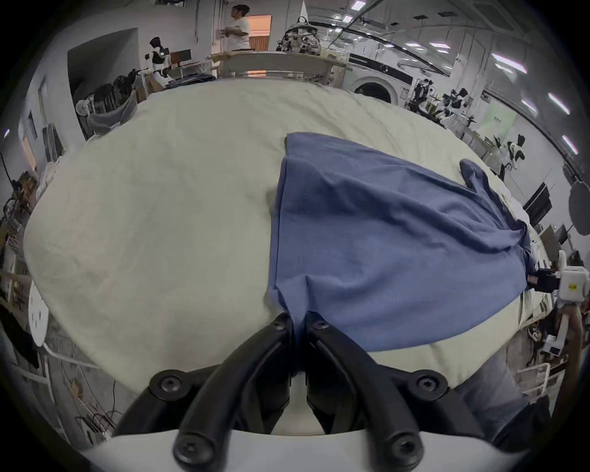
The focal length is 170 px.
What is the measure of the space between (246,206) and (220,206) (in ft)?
0.086

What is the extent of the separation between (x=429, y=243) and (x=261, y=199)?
0.219 m

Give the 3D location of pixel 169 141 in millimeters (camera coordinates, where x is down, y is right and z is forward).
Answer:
(-152, -202, 207)

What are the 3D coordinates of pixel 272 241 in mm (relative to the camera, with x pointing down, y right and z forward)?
(5, -21, 159)

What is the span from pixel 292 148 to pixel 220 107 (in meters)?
0.239

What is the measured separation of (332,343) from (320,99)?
587 millimetres

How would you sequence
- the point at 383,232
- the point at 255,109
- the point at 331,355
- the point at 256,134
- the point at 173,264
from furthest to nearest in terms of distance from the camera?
1. the point at 255,109
2. the point at 256,134
3. the point at 383,232
4. the point at 173,264
5. the point at 331,355

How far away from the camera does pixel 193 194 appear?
0.163 metres

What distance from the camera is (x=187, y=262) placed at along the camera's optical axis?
0.132m

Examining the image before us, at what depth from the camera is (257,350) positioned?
0.077 m

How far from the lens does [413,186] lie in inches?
9.27

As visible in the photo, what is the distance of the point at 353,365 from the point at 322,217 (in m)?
0.140

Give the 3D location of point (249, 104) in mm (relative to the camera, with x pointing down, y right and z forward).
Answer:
(-303, -106, 318)

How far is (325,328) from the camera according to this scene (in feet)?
0.308

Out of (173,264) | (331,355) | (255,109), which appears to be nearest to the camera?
(331,355)

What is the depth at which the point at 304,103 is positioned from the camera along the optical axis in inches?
14.43

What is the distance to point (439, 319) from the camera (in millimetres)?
149

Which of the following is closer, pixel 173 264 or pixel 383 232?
pixel 173 264

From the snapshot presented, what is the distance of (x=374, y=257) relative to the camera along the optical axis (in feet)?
0.544

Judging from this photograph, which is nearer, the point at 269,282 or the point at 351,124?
the point at 269,282

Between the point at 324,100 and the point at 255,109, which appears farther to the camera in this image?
the point at 324,100

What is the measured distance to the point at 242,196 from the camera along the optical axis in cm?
17.2

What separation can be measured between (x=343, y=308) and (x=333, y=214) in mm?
96
